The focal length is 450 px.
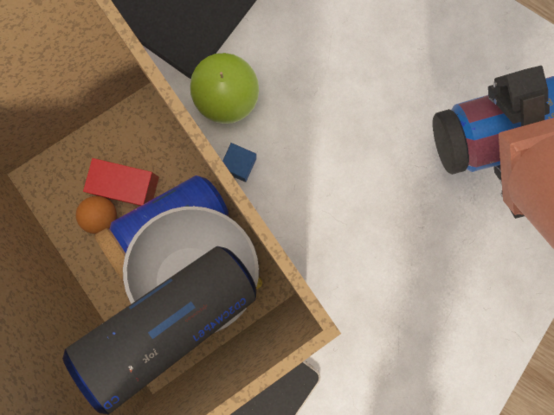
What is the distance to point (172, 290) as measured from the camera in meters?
0.316

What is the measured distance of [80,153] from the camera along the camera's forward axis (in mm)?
490

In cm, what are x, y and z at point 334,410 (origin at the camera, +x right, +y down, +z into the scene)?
(6.2, 21.8, 47.8)

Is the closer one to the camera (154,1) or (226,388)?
(226,388)

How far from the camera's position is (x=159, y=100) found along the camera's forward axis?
49.8 cm

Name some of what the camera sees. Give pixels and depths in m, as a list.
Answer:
- cube (239, 162): 0.468 m
- block (120, 182): 0.455 m
- can (158, 328): 0.300 m
- ball (95, 214): 0.446 m

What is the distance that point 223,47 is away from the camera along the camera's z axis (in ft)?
1.670

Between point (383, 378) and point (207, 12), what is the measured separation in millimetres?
448

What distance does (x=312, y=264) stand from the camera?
1.611ft

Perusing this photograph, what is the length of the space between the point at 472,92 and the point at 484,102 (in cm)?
13.4

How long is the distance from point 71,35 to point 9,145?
0.151 meters

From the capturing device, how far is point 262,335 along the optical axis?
378mm

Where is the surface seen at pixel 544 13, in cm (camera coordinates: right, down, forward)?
(79.0, -57.3, 131.6)

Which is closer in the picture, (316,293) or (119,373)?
(119,373)

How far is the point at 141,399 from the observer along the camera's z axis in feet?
1.445

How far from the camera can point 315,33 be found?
0.514 metres

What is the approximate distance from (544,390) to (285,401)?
1082 millimetres

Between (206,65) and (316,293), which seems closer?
(206,65)
